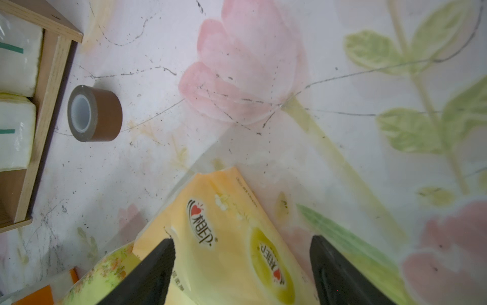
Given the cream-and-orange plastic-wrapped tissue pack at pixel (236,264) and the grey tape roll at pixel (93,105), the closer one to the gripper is the cream-and-orange plastic-wrapped tissue pack.
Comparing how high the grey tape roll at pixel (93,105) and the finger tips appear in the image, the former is higher.
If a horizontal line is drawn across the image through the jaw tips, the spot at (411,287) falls below it.
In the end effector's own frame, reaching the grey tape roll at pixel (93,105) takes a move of 15.1 cm left, 4.8 cm up and 10.9 cm forward.
